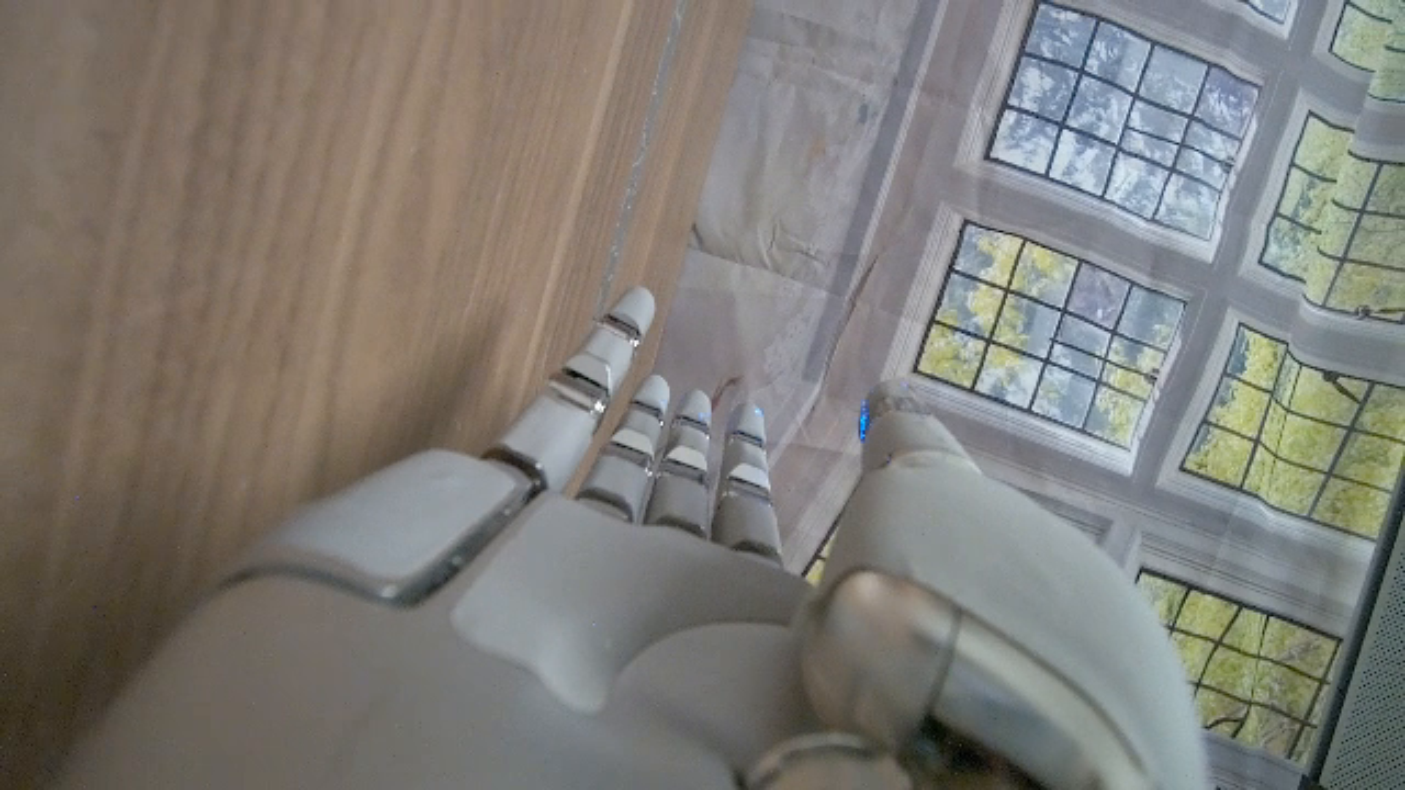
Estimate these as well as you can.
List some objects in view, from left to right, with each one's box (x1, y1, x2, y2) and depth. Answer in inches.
1. wooden panel: [0, 0, 746, 786], 3.8 in
2. printed window curtain: [659, 0, 1405, 788], 21.6 in

